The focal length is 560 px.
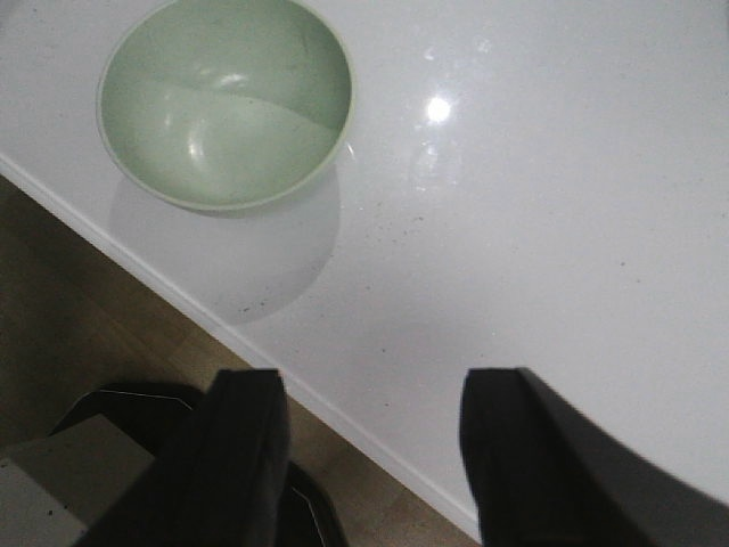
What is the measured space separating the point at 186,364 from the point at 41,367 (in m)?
0.26

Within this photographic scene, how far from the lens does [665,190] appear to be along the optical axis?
341 millimetres

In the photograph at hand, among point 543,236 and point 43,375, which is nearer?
point 543,236

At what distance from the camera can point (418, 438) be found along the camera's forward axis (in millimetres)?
298

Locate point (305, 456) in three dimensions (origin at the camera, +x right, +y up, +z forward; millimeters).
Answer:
(-102, -362, 1040)

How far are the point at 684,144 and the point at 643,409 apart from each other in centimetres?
16.7

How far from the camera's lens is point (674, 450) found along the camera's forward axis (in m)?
0.30

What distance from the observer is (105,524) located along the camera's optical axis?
7.5 cm

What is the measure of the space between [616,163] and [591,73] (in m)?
0.07

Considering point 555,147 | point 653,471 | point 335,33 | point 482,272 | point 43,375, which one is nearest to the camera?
point 653,471

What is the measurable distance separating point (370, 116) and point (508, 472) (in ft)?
0.97

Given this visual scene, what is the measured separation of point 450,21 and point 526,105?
79 millimetres

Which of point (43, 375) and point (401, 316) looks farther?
point (43, 375)

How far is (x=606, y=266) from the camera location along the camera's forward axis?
32.6cm

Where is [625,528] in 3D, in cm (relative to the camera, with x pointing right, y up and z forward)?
(3.2, -3.3, 6.9)

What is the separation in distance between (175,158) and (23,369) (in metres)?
0.90

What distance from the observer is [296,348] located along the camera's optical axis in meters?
0.31

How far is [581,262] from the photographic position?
32.7 cm

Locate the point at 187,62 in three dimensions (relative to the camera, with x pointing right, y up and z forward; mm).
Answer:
(-101, 116, 330)

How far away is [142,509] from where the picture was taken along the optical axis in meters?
0.08

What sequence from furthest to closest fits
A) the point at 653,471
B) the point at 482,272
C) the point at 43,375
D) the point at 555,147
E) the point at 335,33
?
1. the point at 43,375
2. the point at 555,147
3. the point at 482,272
4. the point at 335,33
5. the point at 653,471

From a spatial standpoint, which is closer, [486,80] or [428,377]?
[428,377]

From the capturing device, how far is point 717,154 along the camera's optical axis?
34.9cm
